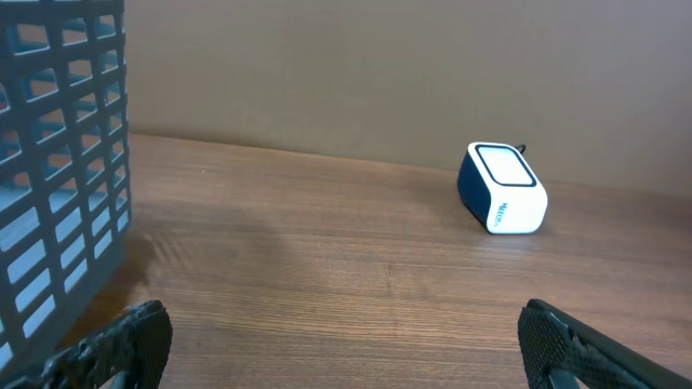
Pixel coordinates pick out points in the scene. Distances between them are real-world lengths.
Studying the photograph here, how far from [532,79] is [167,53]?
0.57 meters

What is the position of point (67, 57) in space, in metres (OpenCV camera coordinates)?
(-0.153, -0.075, 0.190)

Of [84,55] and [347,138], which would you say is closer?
[84,55]

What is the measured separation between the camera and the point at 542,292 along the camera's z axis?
386mm

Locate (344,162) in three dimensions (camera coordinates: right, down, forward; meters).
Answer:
(-0.005, -0.056, 0.602)

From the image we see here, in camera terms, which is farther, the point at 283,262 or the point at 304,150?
the point at 304,150

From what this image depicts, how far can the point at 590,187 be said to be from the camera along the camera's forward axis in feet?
2.21

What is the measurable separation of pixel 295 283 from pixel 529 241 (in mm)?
324

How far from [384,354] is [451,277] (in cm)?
13.6

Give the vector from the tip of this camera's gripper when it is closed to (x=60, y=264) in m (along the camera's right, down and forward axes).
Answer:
(-0.184, 0.011, 0.129)

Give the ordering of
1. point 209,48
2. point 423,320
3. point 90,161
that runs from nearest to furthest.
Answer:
point 90,161
point 423,320
point 209,48

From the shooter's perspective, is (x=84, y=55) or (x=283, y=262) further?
(x=283, y=262)

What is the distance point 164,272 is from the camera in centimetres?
33.2

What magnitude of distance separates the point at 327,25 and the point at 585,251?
0.48 m

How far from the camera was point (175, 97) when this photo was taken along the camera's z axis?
56.4cm

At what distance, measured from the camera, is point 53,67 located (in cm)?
18.0

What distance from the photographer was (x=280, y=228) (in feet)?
1.37

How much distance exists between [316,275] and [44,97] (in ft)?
0.84

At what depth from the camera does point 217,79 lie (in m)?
0.55

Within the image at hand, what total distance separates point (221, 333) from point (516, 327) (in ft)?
0.89

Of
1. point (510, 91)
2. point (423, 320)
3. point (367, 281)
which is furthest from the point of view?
point (510, 91)

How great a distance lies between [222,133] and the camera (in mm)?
600

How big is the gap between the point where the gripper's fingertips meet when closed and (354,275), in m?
0.28

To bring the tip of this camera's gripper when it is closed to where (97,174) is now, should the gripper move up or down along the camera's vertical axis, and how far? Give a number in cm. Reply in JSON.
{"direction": "up", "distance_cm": 4.9}

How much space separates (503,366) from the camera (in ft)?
0.97

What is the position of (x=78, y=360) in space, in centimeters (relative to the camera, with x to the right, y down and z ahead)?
(-5.0, 3.1, 6.4)

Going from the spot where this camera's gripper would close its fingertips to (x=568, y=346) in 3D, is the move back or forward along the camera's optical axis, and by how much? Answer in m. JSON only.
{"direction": "back", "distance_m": 0.021}
